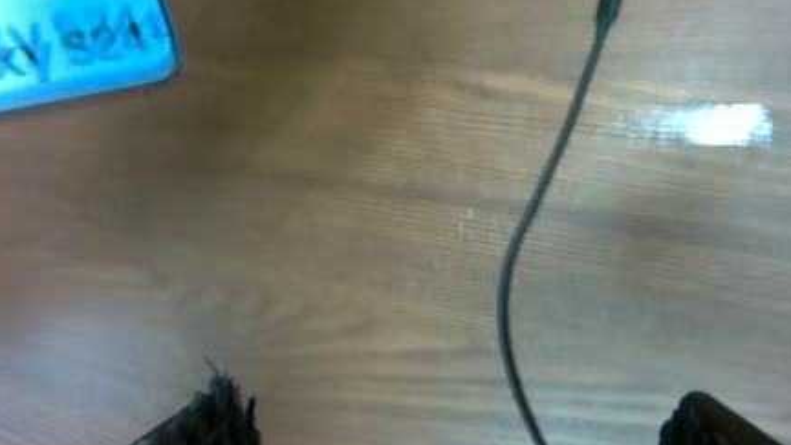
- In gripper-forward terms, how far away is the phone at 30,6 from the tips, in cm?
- 8.5 centimeters
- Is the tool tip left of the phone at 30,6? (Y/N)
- N
